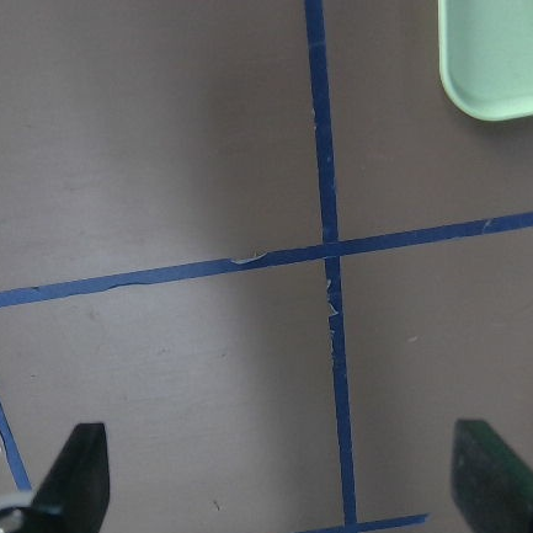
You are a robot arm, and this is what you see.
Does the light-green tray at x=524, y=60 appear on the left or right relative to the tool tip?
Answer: right
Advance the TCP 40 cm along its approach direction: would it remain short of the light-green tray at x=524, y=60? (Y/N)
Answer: N.
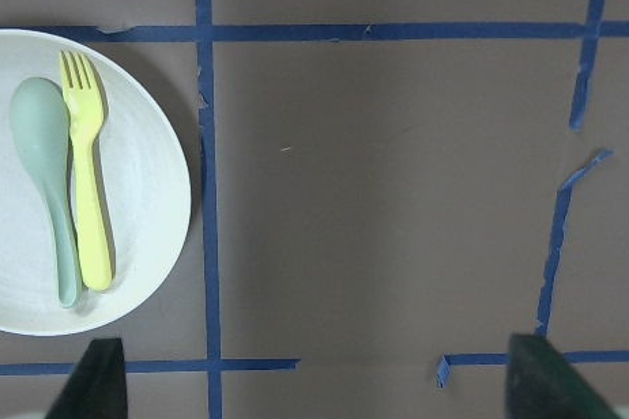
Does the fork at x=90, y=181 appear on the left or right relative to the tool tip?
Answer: left
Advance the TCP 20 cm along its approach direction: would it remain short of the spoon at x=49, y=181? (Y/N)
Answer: Y.
